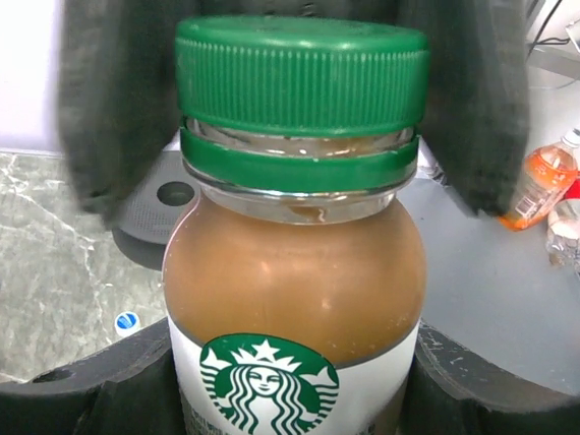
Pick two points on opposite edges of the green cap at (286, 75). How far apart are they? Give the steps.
Real span: about 3.7 cm
Edge pixels: (177, 71), (427, 82)
Span in the image = sqrt((427 - 177)^2 + (82 - 71)^2) = 250 px
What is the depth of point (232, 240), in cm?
7.0
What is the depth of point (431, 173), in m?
0.910
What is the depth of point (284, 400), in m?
0.075
